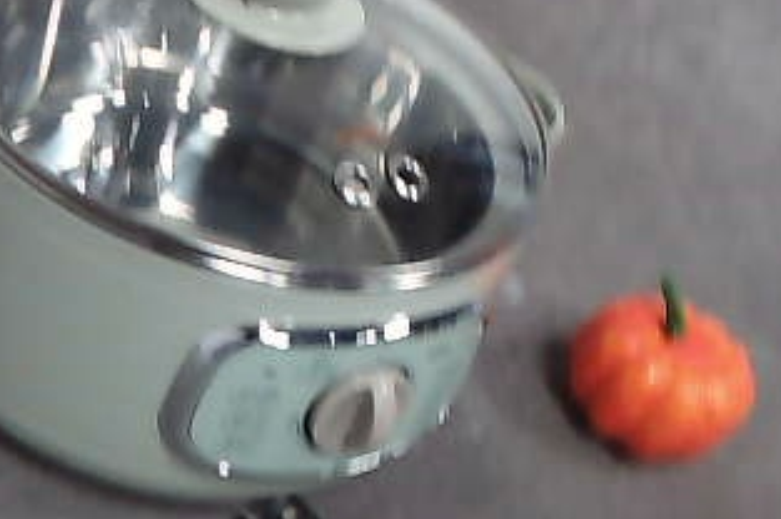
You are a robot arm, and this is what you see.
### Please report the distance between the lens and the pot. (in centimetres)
37.0 cm

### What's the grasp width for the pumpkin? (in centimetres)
8.0 cm

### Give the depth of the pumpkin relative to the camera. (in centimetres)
50.7 cm

